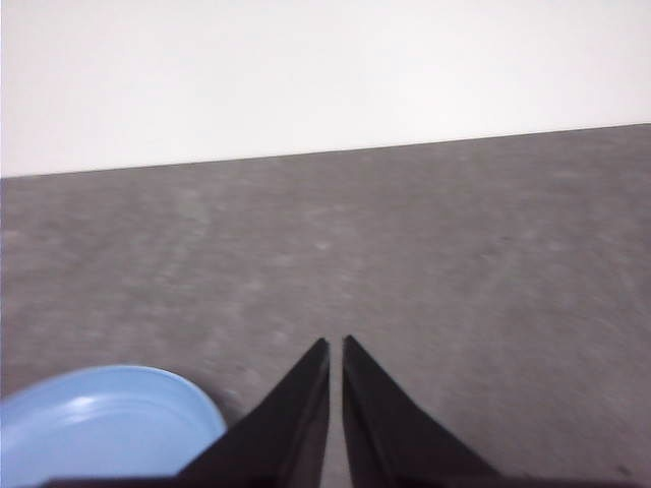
**I need the offset from my fingertips to the blue plate at <107, 421> along my own left/right, up/down and forward/back axes.**
left: 16.4 cm, down: 16.9 cm, forward: 16.0 cm

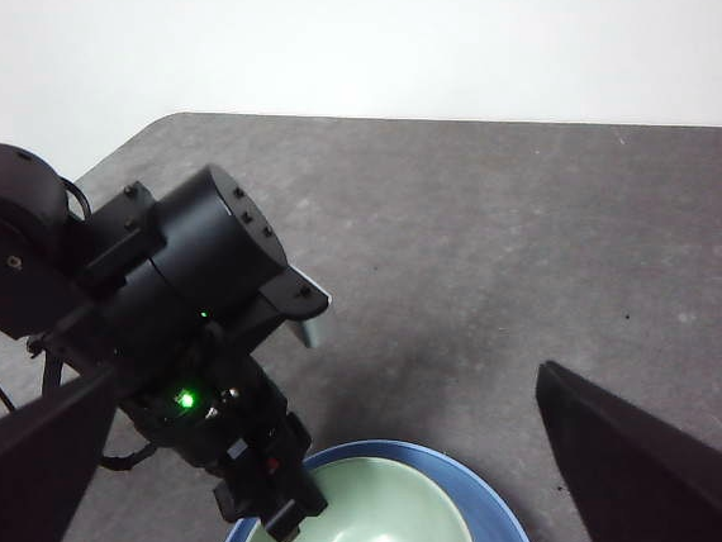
**I need the offset from my fingertips to the blue plate at <495, 529> along my own left/right, up/down and forward/back axes.**
right: 10.4 cm, down: 22.3 cm, forward: 16.4 cm

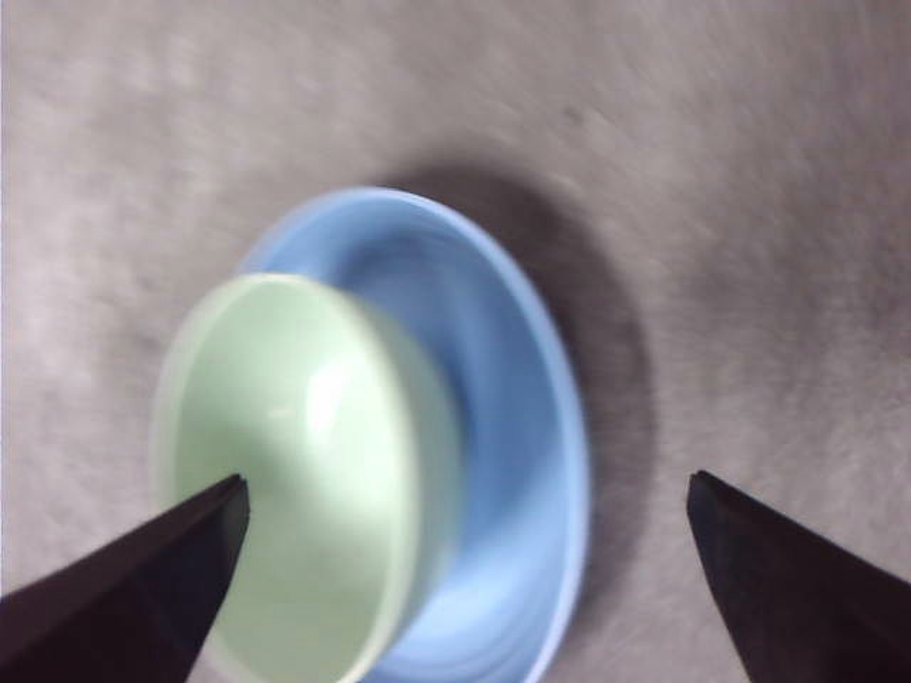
**I need the offset from my fingertips to the blue plate at <390, 248> along my own left/right, up/down and forward/back axes.**
left: 3.1 cm, up: 1.4 cm, forward: 14.8 cm

